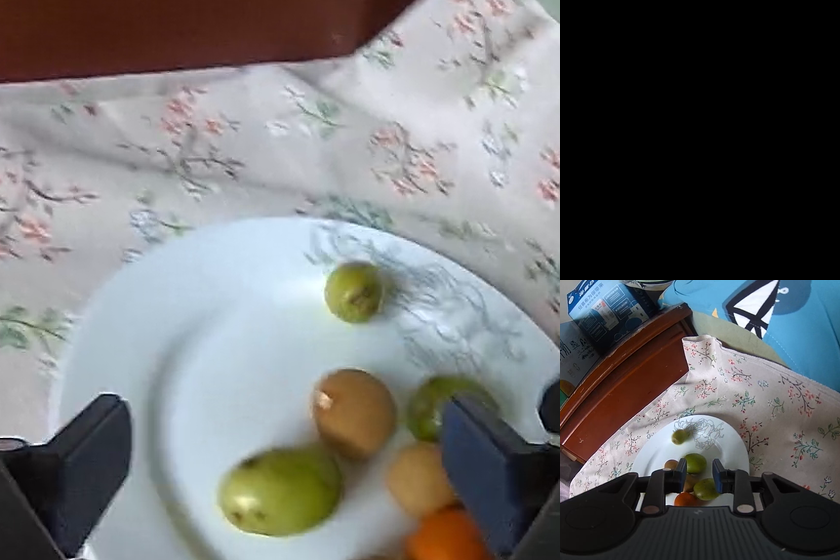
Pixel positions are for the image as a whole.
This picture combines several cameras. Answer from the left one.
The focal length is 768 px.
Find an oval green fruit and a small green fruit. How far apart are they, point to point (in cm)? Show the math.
Oval green fruit: pixel (281, 492), depth ≈ 20.8 cm
Small green fruit: pixel (353, 291), depth ≈ 29.1 cm
Offset in the image plane ≈ 5.7 cm
Depth offset = 29.1 - 20.8 = 8.3 cm
Distance = sqrt(offset in the image plane^2 + depth offset^2) = sqrt(5.7^2 + 8.3^2) = 10.1 cm
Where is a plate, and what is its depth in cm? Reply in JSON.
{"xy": [135, 317], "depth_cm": 26.1}
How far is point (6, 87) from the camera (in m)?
0.328
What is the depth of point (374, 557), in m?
0.204
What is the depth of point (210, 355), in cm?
26.6
